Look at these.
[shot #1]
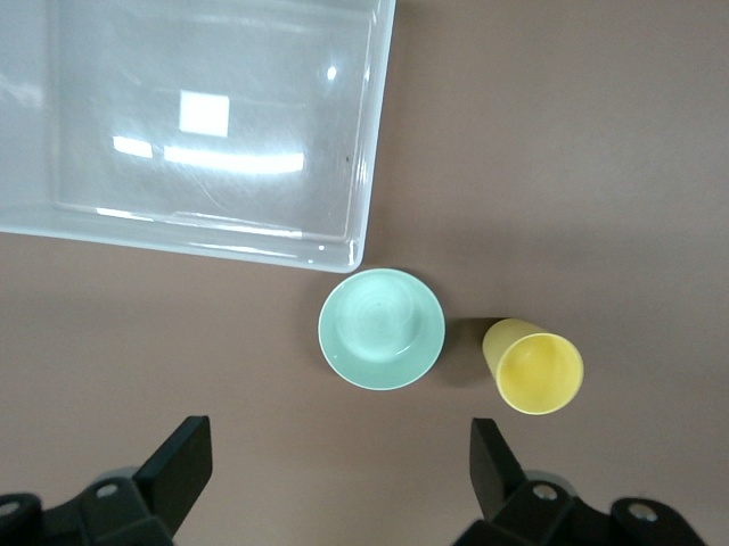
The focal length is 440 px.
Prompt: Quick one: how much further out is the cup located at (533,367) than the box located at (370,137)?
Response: About 10.7 centimeters.

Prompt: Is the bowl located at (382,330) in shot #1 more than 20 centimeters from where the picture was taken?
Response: Yep.

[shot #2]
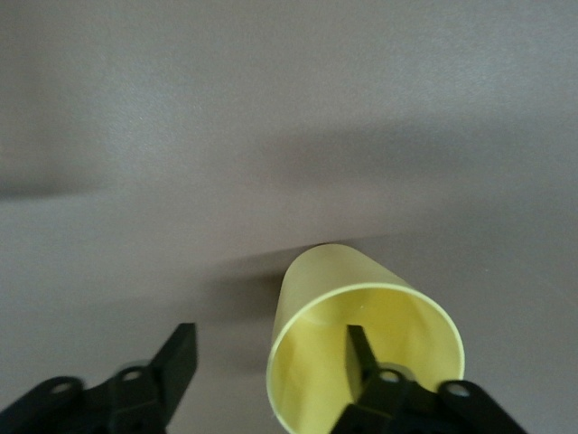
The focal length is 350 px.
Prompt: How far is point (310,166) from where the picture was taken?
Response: About 19.4 centimeters.

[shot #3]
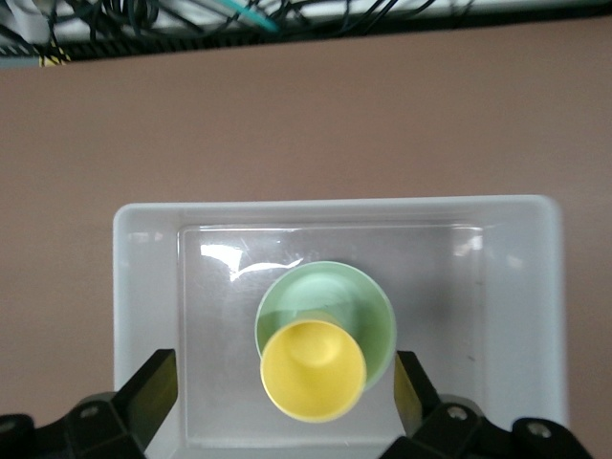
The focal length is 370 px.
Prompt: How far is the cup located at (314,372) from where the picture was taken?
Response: About 33.1 centimeters.

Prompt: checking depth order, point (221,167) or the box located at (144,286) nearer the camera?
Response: The box located at (144,286).

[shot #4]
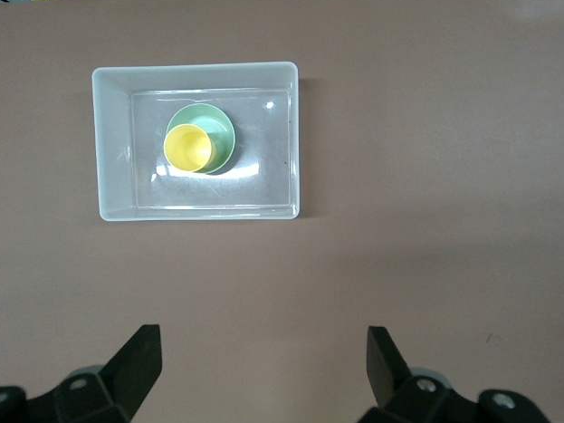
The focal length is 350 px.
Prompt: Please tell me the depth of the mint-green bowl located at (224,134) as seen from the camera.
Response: About 63.5 centimeters.

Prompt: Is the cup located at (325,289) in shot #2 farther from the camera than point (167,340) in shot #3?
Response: Nope.

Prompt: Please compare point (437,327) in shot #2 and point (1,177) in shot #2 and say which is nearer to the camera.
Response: Point (437,327) in shot #2.

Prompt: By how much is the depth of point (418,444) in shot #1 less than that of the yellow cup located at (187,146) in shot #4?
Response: 8.8 centimeters.

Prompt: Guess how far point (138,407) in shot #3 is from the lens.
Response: About 11.8 centimeters.

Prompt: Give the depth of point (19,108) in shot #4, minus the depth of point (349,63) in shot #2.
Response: 47.3 centimeters.

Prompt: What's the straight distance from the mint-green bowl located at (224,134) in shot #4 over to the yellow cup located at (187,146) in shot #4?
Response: About 8.5 centimeters.

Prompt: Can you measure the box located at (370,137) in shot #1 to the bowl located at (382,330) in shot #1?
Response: About 20.2 centimeters.

